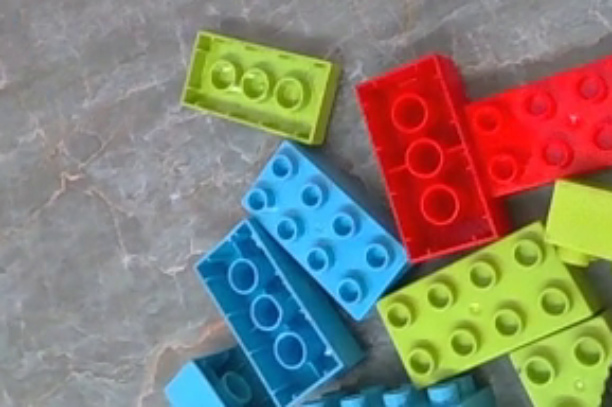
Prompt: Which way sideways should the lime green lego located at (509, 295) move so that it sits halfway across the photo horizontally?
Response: Left

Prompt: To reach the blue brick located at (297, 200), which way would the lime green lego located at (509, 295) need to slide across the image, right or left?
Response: Left

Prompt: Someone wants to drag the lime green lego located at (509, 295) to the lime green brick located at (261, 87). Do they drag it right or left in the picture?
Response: Left

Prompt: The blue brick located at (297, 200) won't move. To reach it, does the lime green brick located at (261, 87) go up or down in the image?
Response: Down

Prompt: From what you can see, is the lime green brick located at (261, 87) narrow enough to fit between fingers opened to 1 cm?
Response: No

